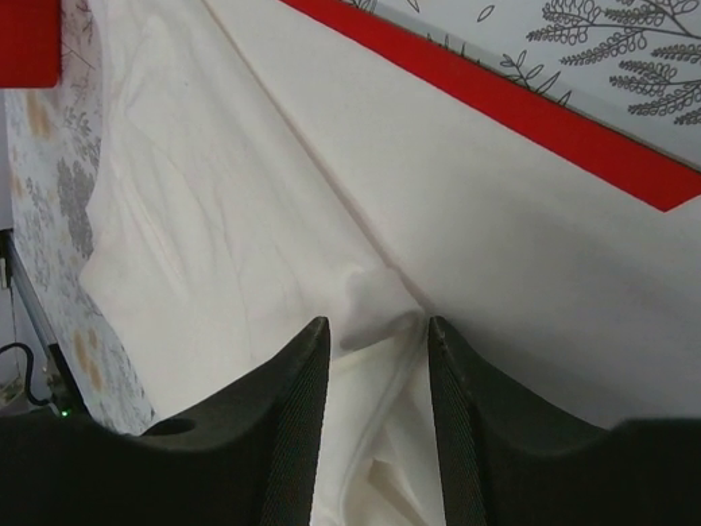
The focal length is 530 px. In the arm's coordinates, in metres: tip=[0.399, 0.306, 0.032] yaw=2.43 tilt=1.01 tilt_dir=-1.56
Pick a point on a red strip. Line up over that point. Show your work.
Red strip: pixel (623, 162)
Spot straight below the gripper: (394, 323)
Gap right in the image ≈ 0.062 m
Gap up in the image ≈ 0.046 m
Image right, in the arm's axes = (cos(yaw), sin(yaw)) = (cos(2.43), sin(2.43)) = (-0.757, 0.653)
Image up, in the arm's axes = (-sin(yaw), cos(yaw)) = (-0.653, -0.757)
Move = gap right * image right + gap up * image up = 0.062 * (-0.757, 0.653) + 0.046 * (-0.653, -0.757) = (-0.077, 0.006) m
Target = tip + move = (0.399, 0.306) + (-0.077, 0.006) = (0.322, 0.312) m
Distance to move = sqrt((-0.077)^2 + 0.006^2) = 0.077 m
Lined up before moving (within 0.02 m)? 0.077 >= 0.02, so no
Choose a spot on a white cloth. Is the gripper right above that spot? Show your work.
White cloth: pixel (289, 180)
Spot straight below the gripper: (394, 323)
Gap right in the image ≈ -0.048 m
Gap up in the image ≈ 0.039 m
Image right, in the arm's axes = (cos(yaw), sin(yaw)) = (cos(2.43), sin(2.43)) = (-0.757, 0.653)
Image up, in the arm's axes = (-sin(yaw), cos(yaw)) = (-0.653, -0.757)
Move = gap right * image right + gap up * image up = -0.048 * (-0.757, 0.653) + 0.039 * (-0.653, -0.757) = (0.011, -0.061) m
Target = tip + move = (0.399, 0.306) + (0.011, -0.061) = (0.410, 0.245) m
Distance to move = sqrt(0.011^2 + (-0.061)^2) = 0.062 m
Lined up (within 0.02 m)? 0.062 >= 0.02, so no
